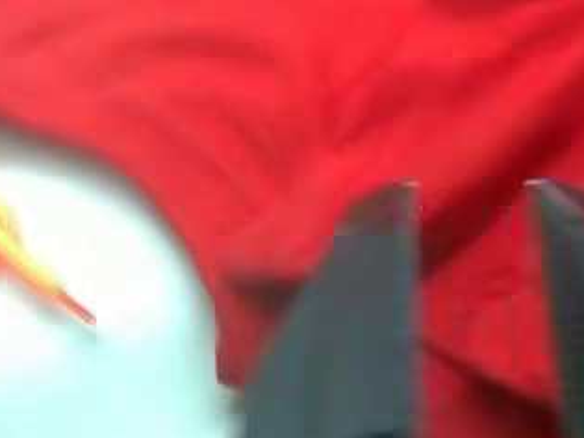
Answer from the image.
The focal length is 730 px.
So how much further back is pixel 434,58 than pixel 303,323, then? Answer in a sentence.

Pixel 434,58 sits 114 millimeters further back.

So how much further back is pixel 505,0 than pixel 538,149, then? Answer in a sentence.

Pixel 505,0 sits 32 millimeters further back.

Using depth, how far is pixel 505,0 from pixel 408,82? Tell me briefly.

roughly 41 millimeters

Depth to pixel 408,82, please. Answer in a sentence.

It's roughly 183 millimeters from the lens.

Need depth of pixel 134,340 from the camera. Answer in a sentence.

That's 174 millimeters.

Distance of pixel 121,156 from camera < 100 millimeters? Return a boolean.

false

